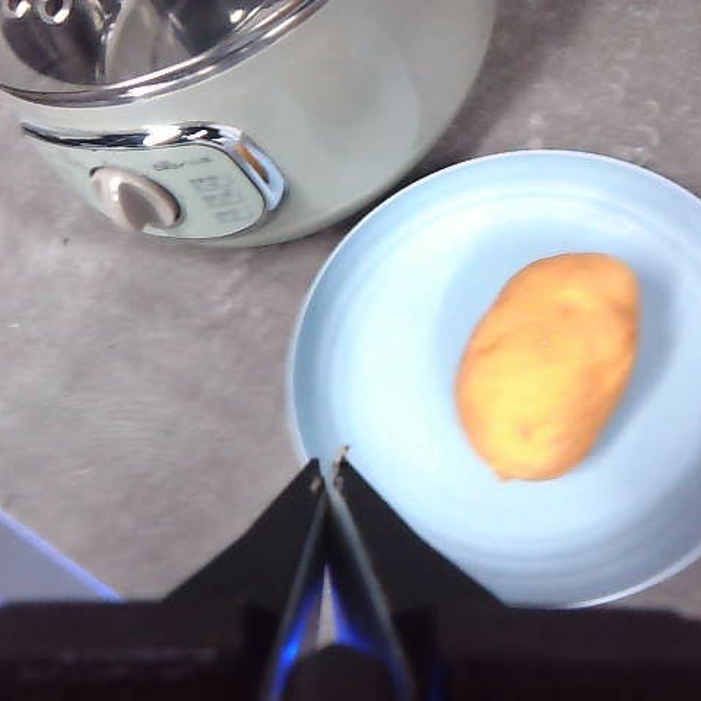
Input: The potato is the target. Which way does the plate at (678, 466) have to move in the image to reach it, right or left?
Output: left
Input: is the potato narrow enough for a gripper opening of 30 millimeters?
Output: No
